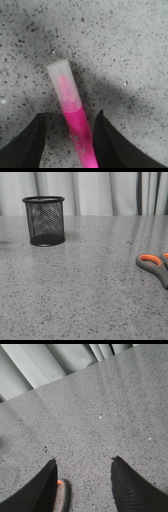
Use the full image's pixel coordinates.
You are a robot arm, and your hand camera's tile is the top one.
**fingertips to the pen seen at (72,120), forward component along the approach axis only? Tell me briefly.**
The pen seen at (72,120): 0.6 cm.

